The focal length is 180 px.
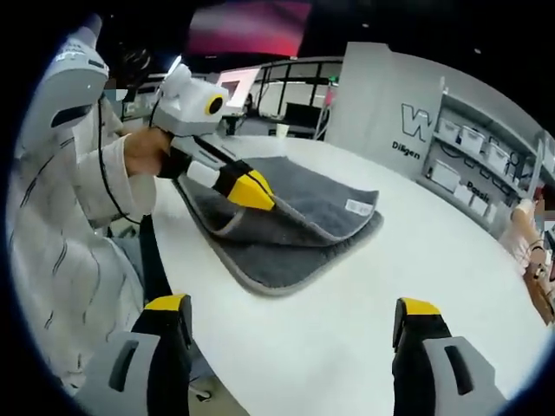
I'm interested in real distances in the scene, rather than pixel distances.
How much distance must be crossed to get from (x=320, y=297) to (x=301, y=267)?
0.134ft

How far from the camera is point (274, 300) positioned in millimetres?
166

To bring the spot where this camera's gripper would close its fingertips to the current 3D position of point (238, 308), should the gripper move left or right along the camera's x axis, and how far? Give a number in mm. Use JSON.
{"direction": "left", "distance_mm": 58}

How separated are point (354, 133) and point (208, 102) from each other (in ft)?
9.566

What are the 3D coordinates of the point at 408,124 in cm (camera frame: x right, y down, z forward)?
(175.3, -133.2, 202.9)

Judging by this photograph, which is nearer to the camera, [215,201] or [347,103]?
[215,201]

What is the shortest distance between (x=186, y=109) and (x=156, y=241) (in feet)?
0.537

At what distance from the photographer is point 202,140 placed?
0.193 m

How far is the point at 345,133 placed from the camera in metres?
2.651

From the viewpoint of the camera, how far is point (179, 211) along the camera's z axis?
25.1 cm

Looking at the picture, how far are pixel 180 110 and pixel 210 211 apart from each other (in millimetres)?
149

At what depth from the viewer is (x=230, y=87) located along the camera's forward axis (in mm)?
718

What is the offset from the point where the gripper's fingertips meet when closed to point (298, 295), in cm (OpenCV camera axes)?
(-0.1, 2.8, 4.8)

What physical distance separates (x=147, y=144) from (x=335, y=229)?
11.02 inches

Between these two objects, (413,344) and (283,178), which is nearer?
(413,344)

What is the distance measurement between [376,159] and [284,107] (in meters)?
2.871

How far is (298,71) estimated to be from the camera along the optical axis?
3.467 meters

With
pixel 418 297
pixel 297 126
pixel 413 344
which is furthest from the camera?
pixel 297 126

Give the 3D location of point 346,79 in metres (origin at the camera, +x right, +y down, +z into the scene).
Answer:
(0.950, -2.225, 2.288)

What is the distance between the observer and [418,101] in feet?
5.838

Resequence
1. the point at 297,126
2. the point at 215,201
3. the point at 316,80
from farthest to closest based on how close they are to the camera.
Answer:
1. the point at 316,80
2. the point at 297,126
3. the point at 215,201

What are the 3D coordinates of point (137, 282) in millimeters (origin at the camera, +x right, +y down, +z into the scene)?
(-304, 135, 258)

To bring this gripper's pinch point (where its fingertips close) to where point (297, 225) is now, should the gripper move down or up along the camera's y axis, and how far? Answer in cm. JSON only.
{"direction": "up", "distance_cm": 4.3}

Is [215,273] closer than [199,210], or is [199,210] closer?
[215,273]

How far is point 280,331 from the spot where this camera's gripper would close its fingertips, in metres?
0.052

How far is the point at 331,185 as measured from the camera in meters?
0.431

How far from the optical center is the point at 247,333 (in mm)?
131
